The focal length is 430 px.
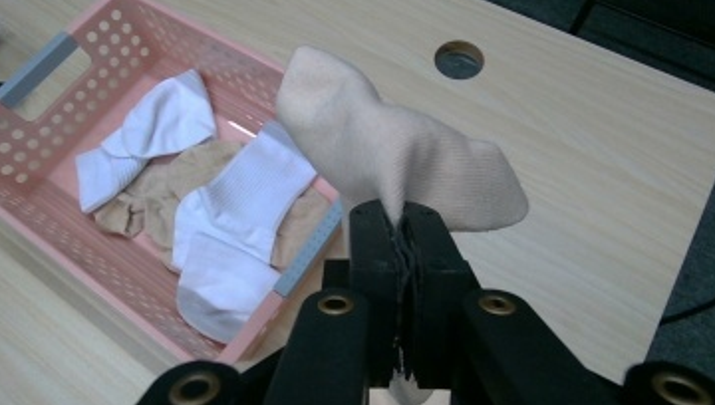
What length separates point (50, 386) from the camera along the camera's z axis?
1.103ft

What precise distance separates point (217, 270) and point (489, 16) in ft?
1.214

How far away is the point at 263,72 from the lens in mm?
355

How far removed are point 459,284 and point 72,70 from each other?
529 mm

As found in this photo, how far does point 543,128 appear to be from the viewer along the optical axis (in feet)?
1.316

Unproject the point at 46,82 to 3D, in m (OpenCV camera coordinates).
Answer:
(-0.333, -0.129, 0.457)

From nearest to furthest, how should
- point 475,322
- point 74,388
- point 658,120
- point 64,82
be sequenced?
point 475,322, point 74,388, point 658,120, point 64,82

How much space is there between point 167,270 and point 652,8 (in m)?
1.441

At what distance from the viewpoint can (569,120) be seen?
1.322 ft

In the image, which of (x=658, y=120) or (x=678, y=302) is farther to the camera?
(x=678, y=302)

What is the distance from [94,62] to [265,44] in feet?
0.529

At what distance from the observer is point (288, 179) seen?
0.378 m

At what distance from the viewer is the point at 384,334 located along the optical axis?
8.0cm

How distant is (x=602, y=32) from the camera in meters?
1.212

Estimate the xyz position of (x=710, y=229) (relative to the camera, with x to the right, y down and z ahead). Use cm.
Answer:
(81.8, 6.2, 100.2)

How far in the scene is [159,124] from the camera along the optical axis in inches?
15.72

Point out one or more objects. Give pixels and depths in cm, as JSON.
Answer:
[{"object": "sock", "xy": [400, 161], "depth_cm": 11.6}, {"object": "basket", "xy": [2, 181], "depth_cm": 36.8}]

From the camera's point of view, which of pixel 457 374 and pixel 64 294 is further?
pixel 64 294
